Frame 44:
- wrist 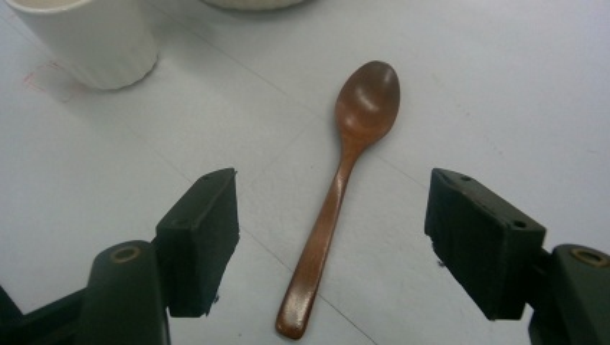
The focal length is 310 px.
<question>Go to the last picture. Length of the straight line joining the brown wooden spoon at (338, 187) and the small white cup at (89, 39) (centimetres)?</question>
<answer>It's about 17.4 centimeters.</answer>
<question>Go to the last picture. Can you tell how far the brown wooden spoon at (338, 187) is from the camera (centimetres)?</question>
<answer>18.6 centimeters or so.</answer>
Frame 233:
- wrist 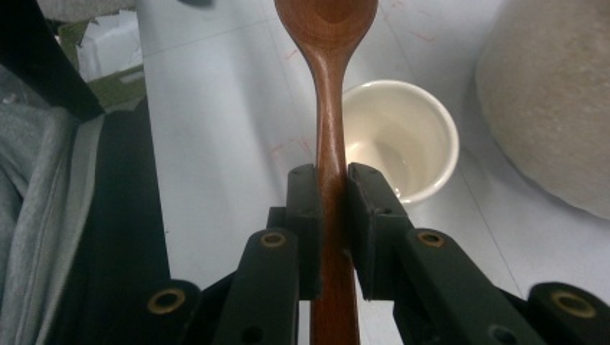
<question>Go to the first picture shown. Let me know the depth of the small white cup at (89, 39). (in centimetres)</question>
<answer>Roughly 18.6 centimeters.</answer>
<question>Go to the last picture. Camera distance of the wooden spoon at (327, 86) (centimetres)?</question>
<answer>Roughly 11.6 centimeters.</answer>
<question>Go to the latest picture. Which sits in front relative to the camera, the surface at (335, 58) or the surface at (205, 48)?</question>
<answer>The surface at (335, 58) is nearer.</answer>
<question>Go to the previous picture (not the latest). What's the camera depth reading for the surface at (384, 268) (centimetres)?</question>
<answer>Its depth is about 17.7 centimeters.</answer>
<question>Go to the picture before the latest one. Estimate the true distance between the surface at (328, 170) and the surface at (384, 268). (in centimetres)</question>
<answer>Roughly 6.9 centimeters in a straight line.</answer>
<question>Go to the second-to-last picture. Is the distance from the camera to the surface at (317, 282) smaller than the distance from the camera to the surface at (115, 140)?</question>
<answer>yes</answer>
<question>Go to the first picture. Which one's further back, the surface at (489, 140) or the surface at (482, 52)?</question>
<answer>The more distant is the surface at (482, 52).</answer>
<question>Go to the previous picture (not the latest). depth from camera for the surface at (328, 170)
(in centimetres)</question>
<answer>Somewhere near 20.4 centimeters.</answer>
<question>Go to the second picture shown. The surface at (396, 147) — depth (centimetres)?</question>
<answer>Somewhere near 19.7 centimeters.</answer>
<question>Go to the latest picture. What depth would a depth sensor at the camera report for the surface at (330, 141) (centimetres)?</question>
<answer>It's about 10.8 centimeters away.</answer>
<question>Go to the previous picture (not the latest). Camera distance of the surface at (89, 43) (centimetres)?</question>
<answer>The depth is 18.8 centimeters.</answer>
